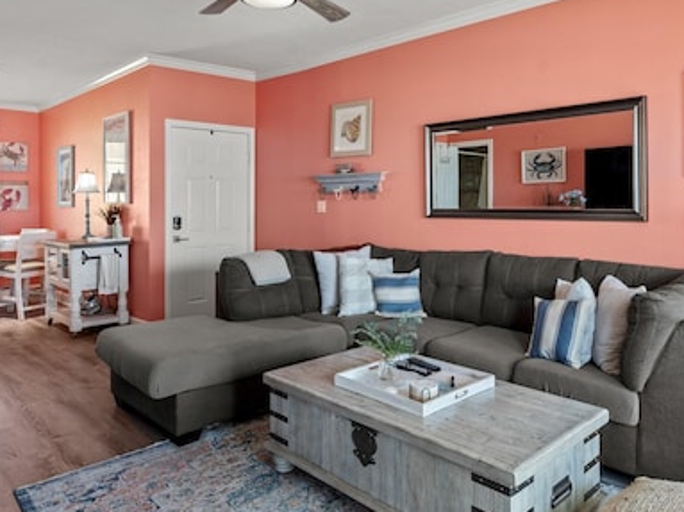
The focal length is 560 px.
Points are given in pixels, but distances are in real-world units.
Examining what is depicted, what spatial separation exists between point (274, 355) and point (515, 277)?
5.09 ft

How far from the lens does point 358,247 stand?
4.75 metres

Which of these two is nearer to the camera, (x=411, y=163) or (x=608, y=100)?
(x=608, y=100)

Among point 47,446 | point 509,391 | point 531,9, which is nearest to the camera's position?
point 509,391

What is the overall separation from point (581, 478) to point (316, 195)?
3626 millimetres

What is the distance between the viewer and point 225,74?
557 centimetres

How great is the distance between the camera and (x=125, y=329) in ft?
10.9

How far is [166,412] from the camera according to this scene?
2.97m

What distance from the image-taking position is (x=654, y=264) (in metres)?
3.23

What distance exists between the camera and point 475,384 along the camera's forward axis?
2337mm

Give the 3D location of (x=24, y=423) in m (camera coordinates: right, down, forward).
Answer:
(-1.79, 0.94, 3.22)

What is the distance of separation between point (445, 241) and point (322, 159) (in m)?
1.56

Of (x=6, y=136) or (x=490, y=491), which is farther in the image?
(x=6, y=136)

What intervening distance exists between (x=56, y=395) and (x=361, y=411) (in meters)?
2.44

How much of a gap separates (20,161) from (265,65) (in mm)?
4186

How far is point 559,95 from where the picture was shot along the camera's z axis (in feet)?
11.6

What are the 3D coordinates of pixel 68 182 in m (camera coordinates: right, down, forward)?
(-3.37, -0.92, 6.82)

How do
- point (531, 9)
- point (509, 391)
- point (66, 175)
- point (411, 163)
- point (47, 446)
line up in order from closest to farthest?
point (509, 391)
point (47, 446)
point (531, 9)
point (411, 163)
point (66, 175)

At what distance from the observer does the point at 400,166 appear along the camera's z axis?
14.8 feet

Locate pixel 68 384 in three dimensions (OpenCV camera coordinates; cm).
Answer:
(-186, 86, 387)

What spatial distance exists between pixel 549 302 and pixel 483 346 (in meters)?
0.42

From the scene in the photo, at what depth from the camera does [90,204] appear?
251 inches

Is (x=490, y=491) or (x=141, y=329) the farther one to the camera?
(x=141, y=329)
